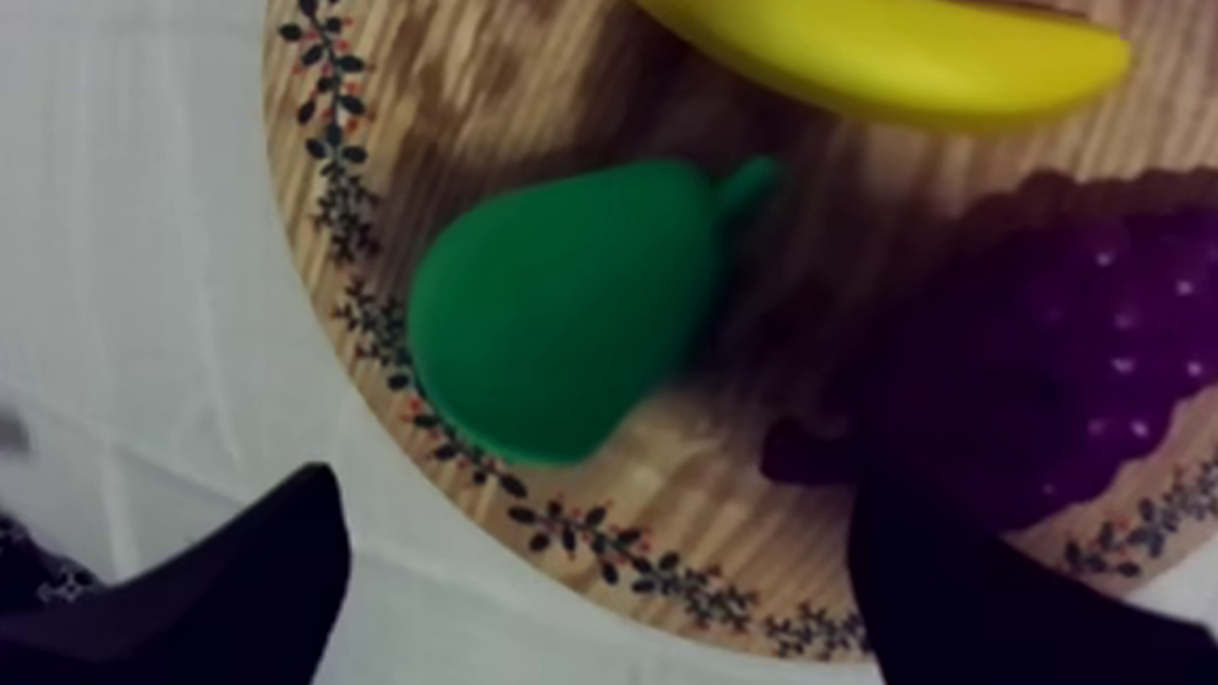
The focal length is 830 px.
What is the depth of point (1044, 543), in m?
0.20
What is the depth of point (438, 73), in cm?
20.7
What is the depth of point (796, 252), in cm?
20.2
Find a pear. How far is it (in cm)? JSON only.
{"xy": [564, 310], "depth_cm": 17.0}
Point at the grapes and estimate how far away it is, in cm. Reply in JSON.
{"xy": [1108, 331], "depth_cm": 14.4}
